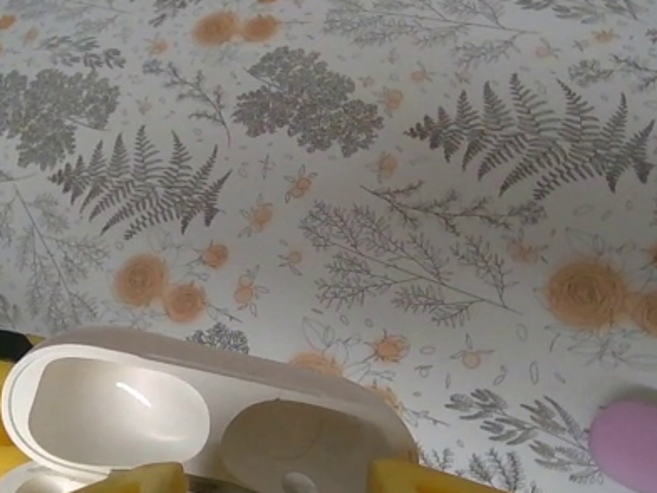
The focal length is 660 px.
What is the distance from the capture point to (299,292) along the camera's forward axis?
1.425 feet

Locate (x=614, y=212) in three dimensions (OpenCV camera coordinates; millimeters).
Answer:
(176, -21, 421)

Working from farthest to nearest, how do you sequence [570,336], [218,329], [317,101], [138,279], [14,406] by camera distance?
[317,101] → [138,279] → [218,329] → [570,336] → [14,406]

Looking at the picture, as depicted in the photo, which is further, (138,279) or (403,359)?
(138,279)

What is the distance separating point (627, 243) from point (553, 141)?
0.279ft

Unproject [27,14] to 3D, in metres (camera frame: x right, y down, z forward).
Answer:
(-0.300, -0.232, 0.623)

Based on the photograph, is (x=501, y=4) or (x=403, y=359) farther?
(x=501, y=4)

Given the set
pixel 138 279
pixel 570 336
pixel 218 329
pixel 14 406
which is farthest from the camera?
pixel 138 279

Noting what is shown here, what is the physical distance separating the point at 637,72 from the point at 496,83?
92mm

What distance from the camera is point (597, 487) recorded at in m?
0.354

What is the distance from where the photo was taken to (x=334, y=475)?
0.316 ft

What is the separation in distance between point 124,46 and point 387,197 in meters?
0.293

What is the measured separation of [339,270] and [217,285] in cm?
8.5

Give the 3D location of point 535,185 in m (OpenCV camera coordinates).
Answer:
(0.134, -0.040, 0.439)

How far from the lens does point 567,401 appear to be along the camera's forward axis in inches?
14.79

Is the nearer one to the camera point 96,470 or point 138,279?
point 96,470

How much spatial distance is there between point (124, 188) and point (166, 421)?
0.436m

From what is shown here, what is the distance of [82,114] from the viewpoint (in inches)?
21.47

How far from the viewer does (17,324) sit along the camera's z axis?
46.3 centimetres

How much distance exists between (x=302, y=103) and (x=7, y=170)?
0.258 metres

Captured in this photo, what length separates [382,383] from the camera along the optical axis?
1.306ft

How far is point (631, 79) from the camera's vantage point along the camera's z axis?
463mm

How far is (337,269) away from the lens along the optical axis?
0.437 m
